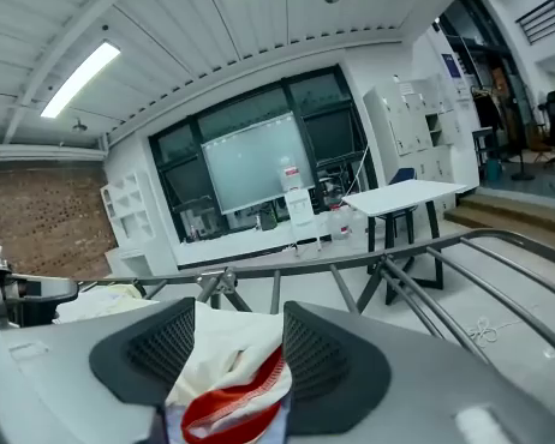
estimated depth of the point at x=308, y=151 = 2.637 m
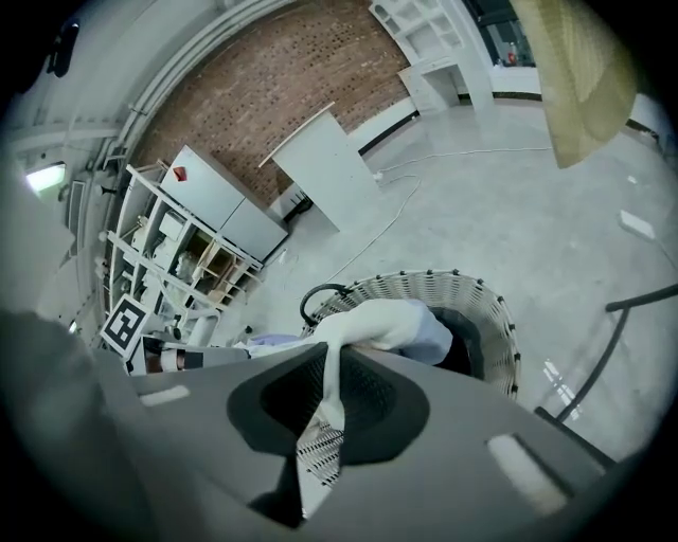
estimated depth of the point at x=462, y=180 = 0.737 m
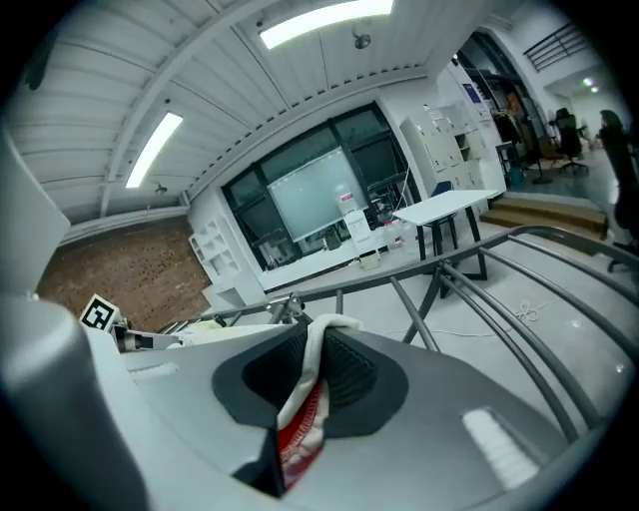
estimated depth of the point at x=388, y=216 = 2.551 m
